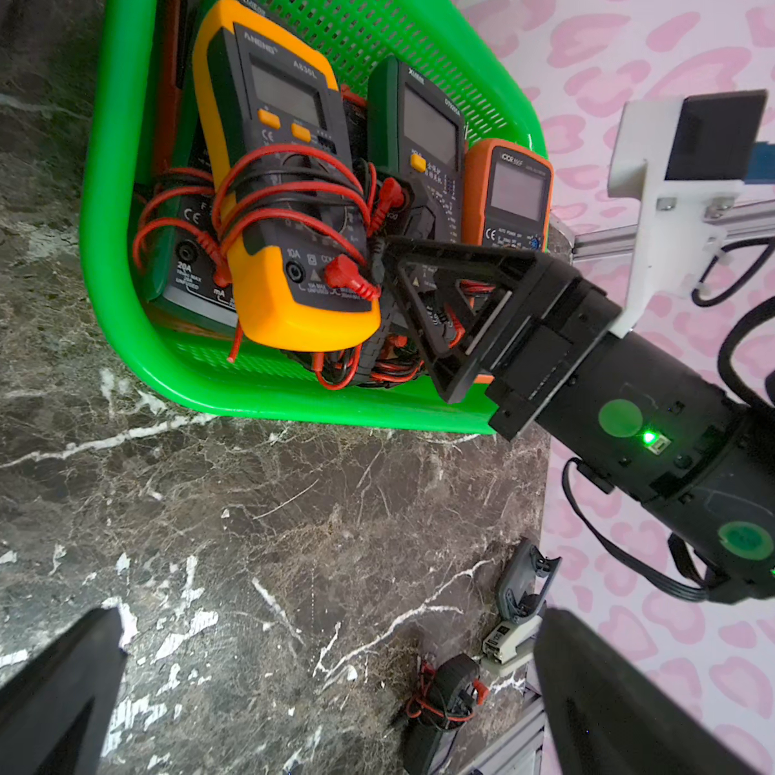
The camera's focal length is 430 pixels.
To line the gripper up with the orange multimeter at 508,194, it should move 0.14 m to the right and 0.06 m up.
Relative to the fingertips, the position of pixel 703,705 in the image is lower.
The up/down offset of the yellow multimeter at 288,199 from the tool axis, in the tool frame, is 0.07 m up.
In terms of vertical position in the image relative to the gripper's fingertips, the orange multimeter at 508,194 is further up.
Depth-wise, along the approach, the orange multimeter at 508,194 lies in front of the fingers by 0.30 m.
